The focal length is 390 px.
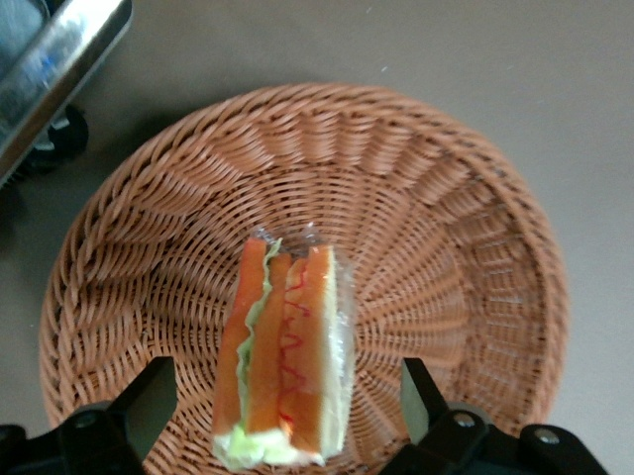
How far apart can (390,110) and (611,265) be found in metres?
0.23

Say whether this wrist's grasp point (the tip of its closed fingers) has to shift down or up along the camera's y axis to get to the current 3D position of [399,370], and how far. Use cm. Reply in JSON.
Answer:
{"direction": "down", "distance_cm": 3.6}

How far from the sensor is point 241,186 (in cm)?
23.4

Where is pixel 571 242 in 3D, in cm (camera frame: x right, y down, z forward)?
(18.9, 0.0, 28.8)

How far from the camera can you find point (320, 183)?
0.787 feet

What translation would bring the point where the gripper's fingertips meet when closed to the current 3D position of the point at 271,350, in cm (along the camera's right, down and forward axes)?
(-0.7, -0.8, -0.6)

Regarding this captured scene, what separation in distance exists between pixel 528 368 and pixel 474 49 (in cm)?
20.9

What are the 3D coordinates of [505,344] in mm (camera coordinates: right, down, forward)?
(121, 67, 249)

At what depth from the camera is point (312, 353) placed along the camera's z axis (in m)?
0.15

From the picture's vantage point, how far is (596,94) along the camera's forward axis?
0.890 ft

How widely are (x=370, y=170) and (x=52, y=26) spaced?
0.551ft

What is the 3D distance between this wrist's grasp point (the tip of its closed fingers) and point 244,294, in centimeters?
4.4

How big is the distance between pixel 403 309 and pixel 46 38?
23.0cm

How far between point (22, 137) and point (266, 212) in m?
0.12

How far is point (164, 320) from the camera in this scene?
237 millimetres

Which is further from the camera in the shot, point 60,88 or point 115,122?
point 115,122

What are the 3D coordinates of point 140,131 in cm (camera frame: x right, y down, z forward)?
(-10.7, -6.7, 22.9)

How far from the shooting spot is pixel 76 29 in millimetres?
149

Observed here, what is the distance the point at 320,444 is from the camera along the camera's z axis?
13.0cm

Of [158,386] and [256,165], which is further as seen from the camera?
[256,165]

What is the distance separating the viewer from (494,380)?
0.25m

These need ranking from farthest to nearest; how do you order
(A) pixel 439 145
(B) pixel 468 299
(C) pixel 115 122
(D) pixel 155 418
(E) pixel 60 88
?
(B) pixel 468 299
(C) pixel 115 122
(A) pixel 439 145
(E) pixel 60 88
(D) pixel 155 418

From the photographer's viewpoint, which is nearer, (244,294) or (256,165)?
(244,294)

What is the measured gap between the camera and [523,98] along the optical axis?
26.3 centimetres

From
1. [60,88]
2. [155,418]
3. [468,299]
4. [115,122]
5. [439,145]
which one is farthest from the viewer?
[468,299]

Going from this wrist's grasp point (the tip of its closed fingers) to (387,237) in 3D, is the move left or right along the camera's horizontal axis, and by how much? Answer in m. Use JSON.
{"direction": "right", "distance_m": 0.056}

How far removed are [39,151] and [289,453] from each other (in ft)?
0.63
